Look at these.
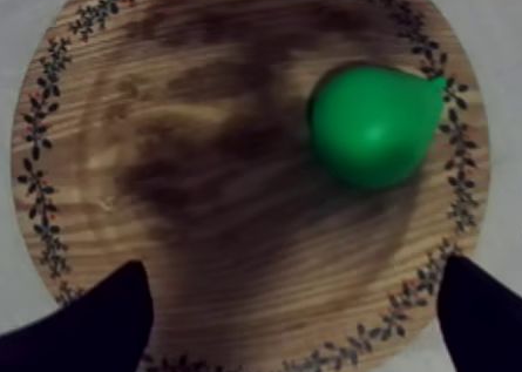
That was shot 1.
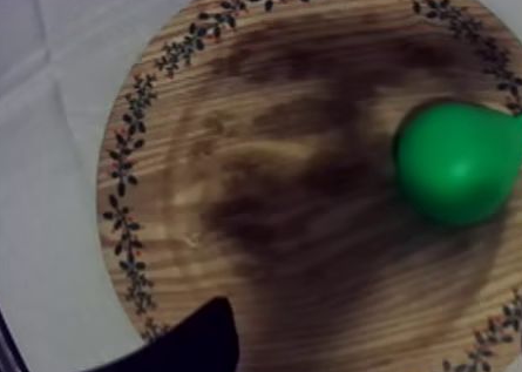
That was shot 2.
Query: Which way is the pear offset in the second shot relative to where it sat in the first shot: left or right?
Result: right
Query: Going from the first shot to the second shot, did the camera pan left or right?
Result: left
